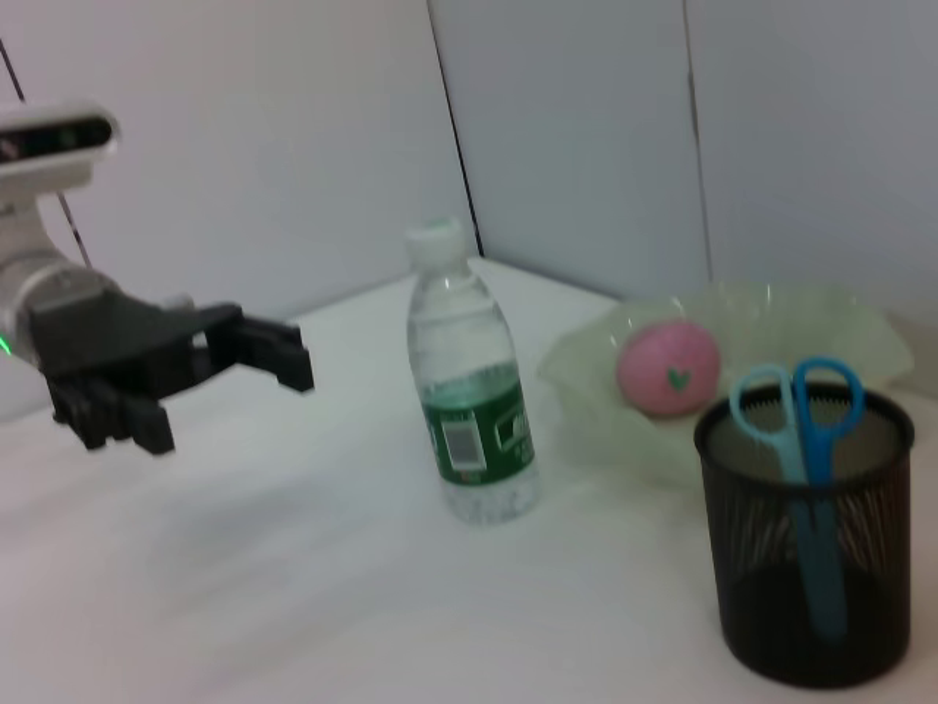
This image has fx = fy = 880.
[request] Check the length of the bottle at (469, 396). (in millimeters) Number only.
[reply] 178
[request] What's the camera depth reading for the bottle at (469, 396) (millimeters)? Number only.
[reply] 488
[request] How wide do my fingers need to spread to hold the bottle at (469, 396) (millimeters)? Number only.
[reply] 58
